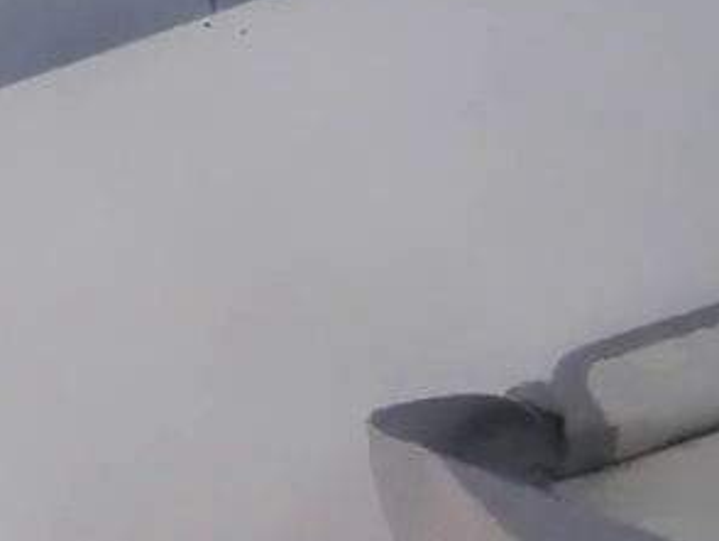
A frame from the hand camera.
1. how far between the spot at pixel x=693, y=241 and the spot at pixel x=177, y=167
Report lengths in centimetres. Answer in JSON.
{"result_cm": 18.1}
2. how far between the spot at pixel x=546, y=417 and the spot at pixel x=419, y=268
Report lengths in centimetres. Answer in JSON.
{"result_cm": 7.3}
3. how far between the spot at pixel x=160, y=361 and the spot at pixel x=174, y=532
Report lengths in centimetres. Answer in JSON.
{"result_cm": 6.1}
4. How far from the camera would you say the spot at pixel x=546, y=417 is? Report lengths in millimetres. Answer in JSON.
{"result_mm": 367}
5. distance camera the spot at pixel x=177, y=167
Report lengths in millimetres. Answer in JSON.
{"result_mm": 436}
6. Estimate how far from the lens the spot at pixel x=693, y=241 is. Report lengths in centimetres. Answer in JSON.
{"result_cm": 42.8}
